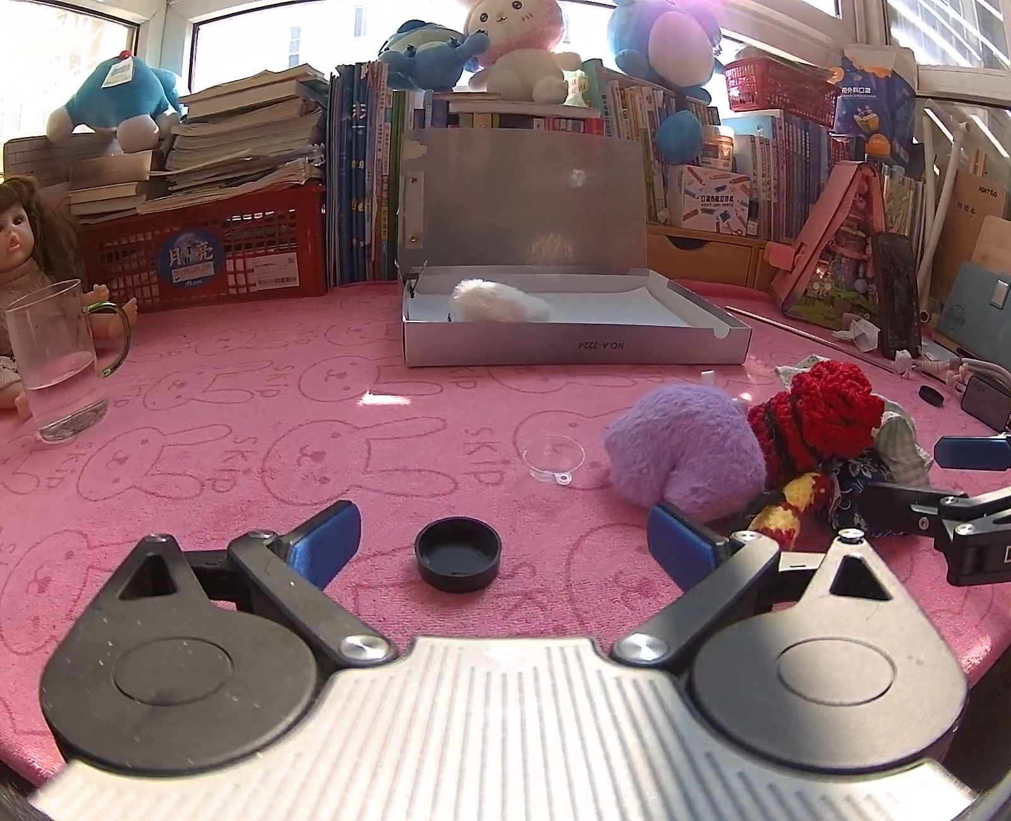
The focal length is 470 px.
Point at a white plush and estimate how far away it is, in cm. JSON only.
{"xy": [498, 302], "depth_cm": 33.5}
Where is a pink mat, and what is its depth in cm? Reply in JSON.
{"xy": [252, 416], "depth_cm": 27.1}
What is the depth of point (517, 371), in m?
0.349
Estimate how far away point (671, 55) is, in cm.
54.3
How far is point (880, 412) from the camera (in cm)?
18.2
